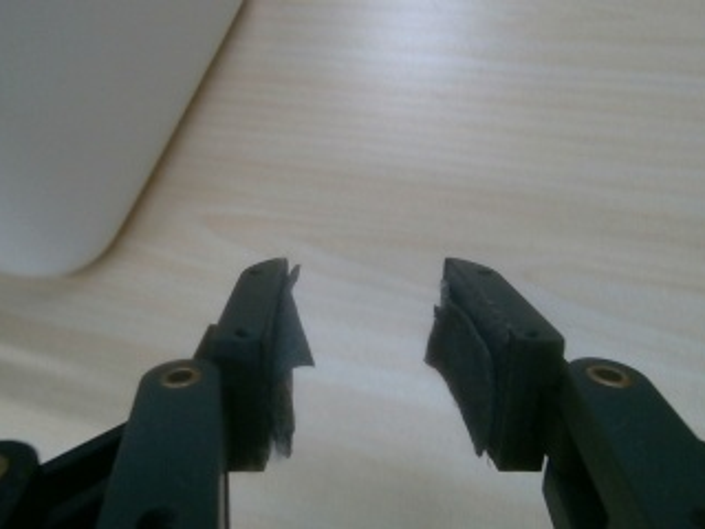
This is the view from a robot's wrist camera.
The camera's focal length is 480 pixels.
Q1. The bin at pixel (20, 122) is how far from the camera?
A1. roughly 0.155 m

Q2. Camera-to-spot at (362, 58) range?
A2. roughly 0.260 m

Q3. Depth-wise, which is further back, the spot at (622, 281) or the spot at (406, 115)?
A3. the spot at (406, 115)

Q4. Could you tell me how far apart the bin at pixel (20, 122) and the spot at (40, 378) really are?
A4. roughly 0.104 m

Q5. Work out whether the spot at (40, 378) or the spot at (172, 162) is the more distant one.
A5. the spot at (172, 162)

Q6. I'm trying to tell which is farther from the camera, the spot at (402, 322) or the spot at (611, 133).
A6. the spot at (611, 133)

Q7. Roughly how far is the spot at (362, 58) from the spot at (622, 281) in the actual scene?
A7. roughly 0.168 m

